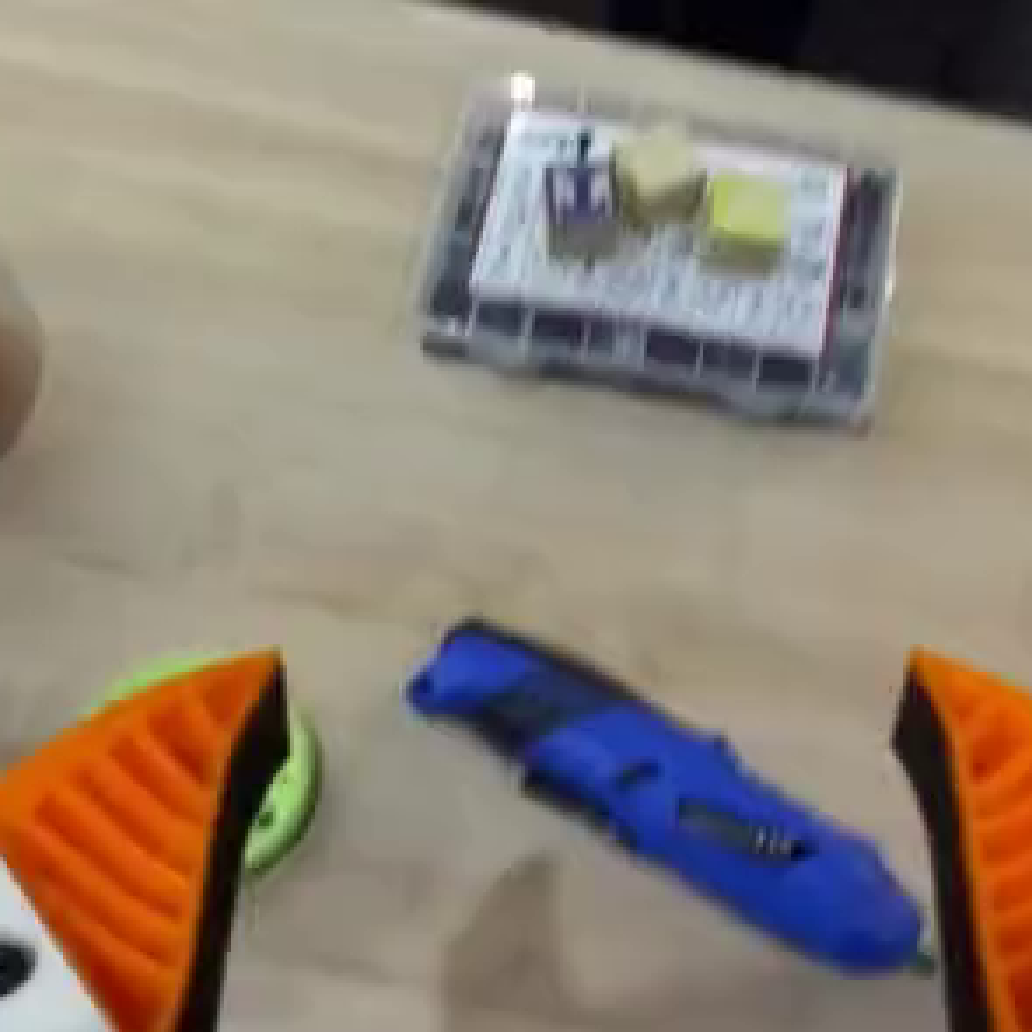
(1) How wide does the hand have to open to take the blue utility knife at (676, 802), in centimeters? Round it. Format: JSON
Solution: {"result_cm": 5}
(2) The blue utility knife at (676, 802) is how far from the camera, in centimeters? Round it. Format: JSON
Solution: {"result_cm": 45}
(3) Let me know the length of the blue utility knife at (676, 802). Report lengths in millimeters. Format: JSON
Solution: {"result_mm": 200}
